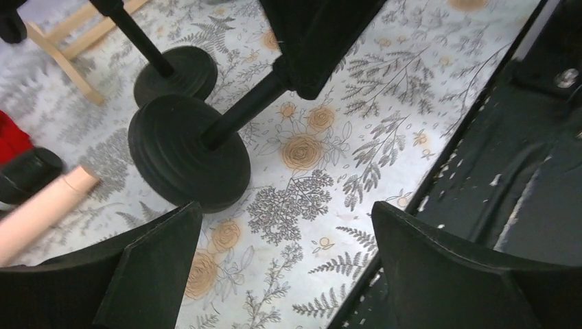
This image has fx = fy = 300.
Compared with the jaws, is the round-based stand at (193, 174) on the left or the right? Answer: left
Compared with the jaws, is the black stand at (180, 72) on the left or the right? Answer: left
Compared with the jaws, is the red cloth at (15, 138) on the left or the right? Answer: left
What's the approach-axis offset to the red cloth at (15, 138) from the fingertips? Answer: 17.7 cm
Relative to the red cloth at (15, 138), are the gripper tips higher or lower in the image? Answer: lower
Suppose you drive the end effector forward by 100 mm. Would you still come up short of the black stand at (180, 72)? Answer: yep
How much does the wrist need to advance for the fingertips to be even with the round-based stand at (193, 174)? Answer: 5.7 cm
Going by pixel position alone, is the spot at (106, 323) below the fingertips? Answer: yep
